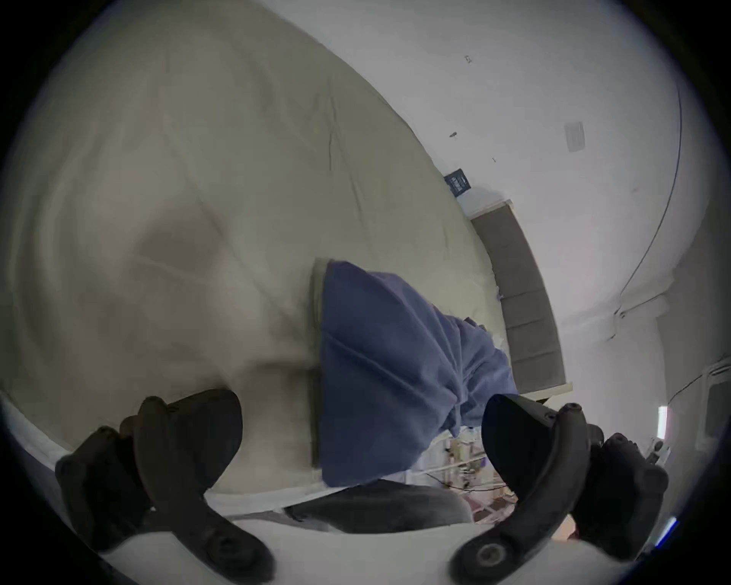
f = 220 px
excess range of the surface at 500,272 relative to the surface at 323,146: 0.869 meters
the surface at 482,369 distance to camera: 0.194 meters
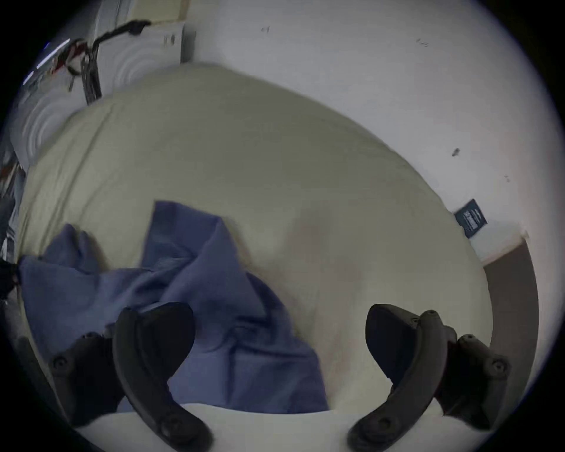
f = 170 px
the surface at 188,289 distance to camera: 0.137 meters
